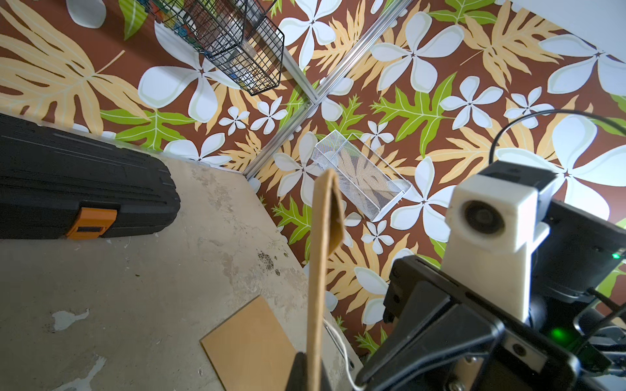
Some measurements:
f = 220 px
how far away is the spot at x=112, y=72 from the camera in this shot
401mm
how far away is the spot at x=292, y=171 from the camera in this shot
826mm
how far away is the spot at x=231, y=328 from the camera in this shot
376mm
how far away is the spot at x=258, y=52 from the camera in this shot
529mm
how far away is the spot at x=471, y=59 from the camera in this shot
622mm
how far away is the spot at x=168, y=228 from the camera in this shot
413mm
